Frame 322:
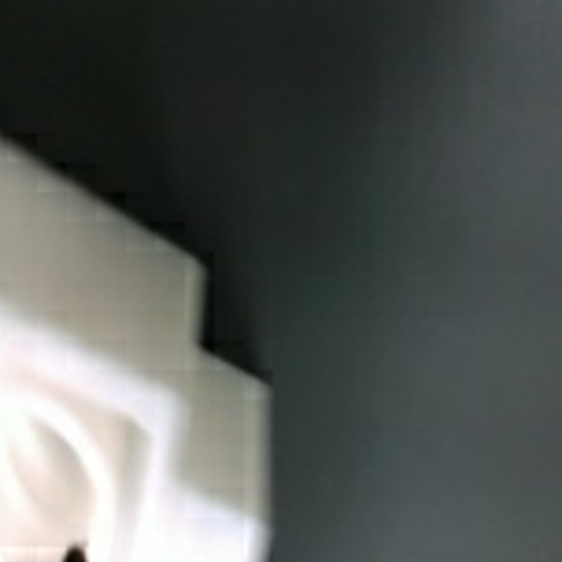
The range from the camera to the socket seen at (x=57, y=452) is 161 millimetres.
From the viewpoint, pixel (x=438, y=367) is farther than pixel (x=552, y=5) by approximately 27 millimetres.
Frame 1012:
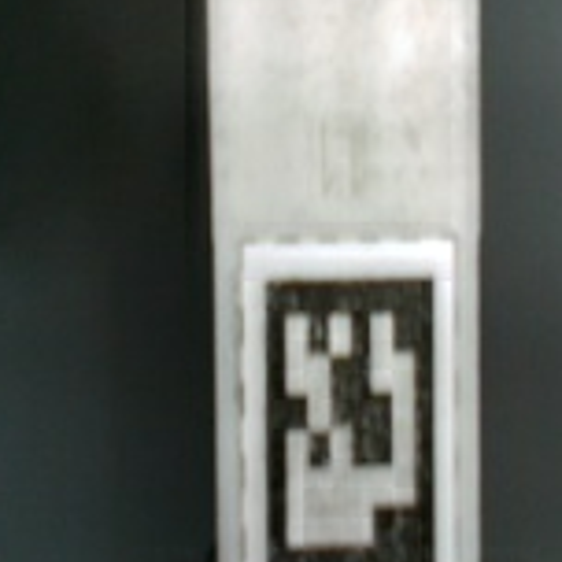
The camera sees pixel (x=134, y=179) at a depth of 105 millimetres.
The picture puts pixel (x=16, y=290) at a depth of 106 millimetres.
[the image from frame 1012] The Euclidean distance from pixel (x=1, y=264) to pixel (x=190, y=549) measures 44 millimetres.
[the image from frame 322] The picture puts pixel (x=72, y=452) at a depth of 160 millimetres.
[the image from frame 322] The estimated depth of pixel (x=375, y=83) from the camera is 132 millimetres.
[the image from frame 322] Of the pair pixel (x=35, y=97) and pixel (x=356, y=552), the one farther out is pixel (x=356, y=552).
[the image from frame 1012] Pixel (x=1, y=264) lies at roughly 105 millimetres from the camera.
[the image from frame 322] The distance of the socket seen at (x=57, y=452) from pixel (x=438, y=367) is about 103 millimetres.
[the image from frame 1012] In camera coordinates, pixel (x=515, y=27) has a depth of 103 millimetres.
